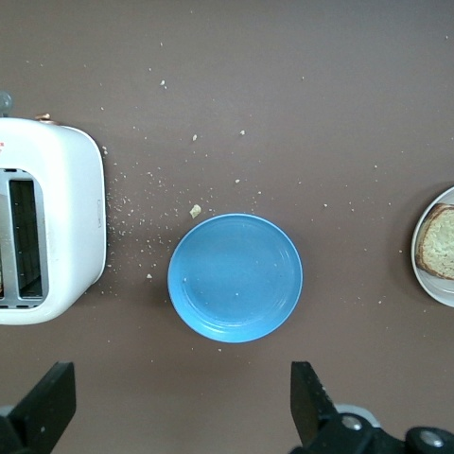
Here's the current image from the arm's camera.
Sliding the toaster straight sideways out of the frame, which way is the shorter trip, left or right? -> left
Quick one, camera's view: which side of the toaster is closer to the gripper, left or right? -> right
